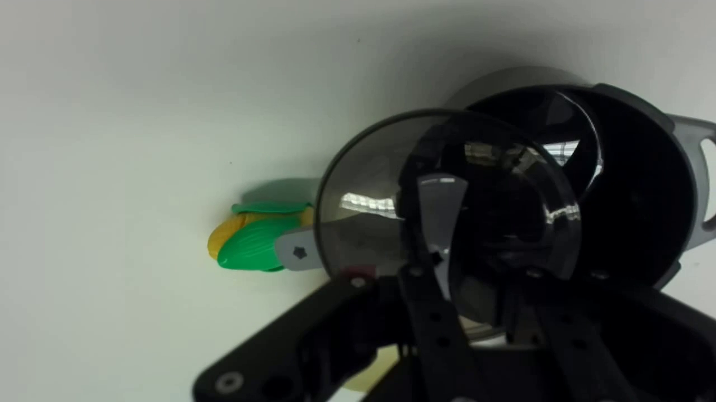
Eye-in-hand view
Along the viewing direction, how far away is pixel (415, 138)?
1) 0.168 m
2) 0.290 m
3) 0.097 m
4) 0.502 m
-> 1
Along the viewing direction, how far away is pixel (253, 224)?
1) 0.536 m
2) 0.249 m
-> 2
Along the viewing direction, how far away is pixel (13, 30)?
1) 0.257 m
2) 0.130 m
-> 1
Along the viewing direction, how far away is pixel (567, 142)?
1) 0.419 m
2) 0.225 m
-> 2
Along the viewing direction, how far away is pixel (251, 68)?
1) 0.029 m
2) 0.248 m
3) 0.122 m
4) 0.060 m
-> 2
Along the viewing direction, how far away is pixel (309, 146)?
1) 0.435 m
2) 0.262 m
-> 2
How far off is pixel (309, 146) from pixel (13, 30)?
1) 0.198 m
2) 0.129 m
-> 1
